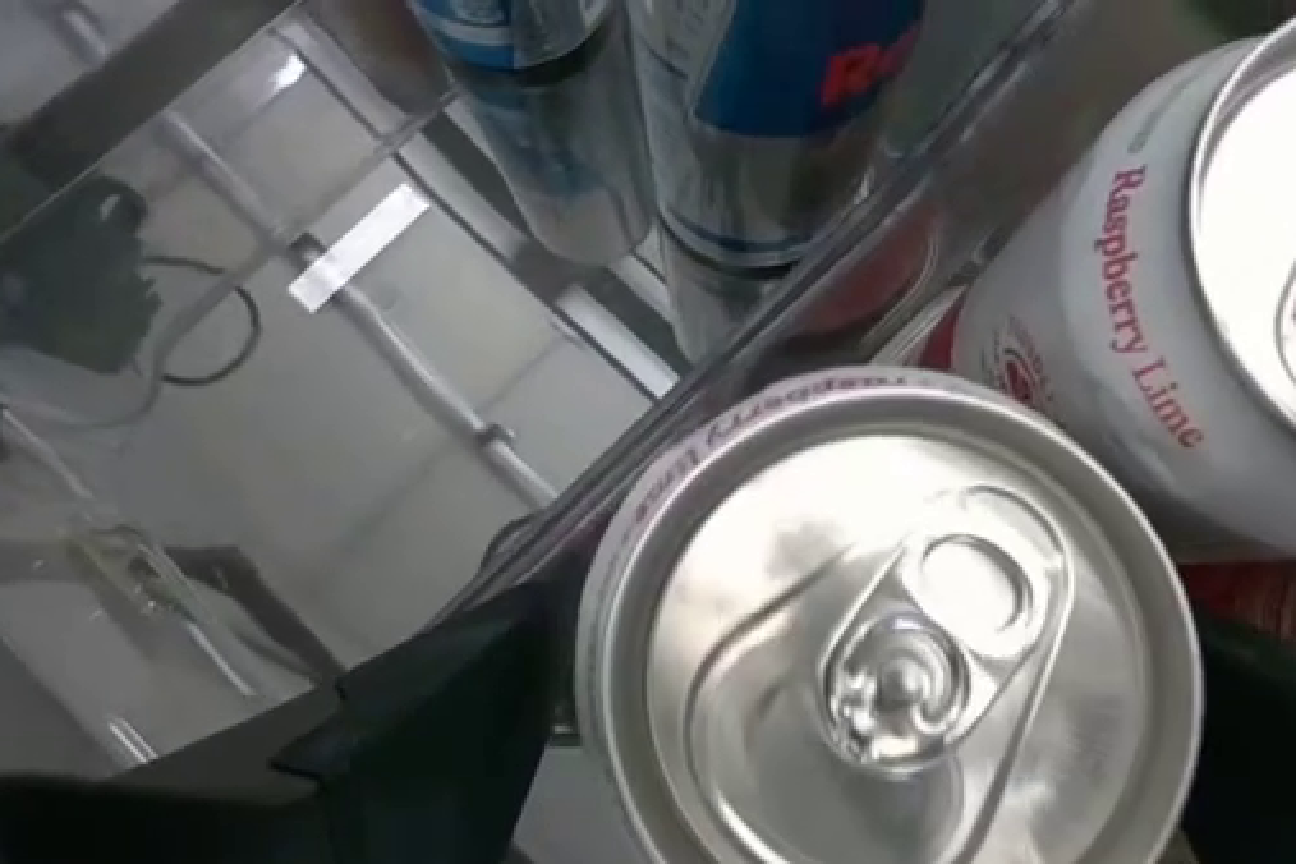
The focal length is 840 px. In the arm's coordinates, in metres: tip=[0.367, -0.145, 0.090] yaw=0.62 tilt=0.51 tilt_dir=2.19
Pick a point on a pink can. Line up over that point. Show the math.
Pink can: pixel (893, 650)
Spot straight below the gripper: (841, 607)
Offset right in the image ≈ 0.002 m
Offset up in the image ≈ -0.004 m
Image right, in the arm's axes = (cos(yaw), sin(yaw)) = (cos(0.62), sin(0.62)) = (0.814, 0.581)
Image up, in the arm's axes = (-sin(yaw), cos(yaw)) = (-0.581, 0.814)
Move = offset right × image right + offset up × image up = 0.002 × (0.814, 0.581) + (-0.004) × (-0.581, 0.814) = (0.004, -0.002) m
Target = tip + move = (0.367, -0.145) + (0.004, -0.002) = (0.371, -0.147) m
Distance to move = √(0.004² + (-0.002)²) = 0.004 m
Lined up already (within 0.02 m)? 0.004 < 0.02, so yes
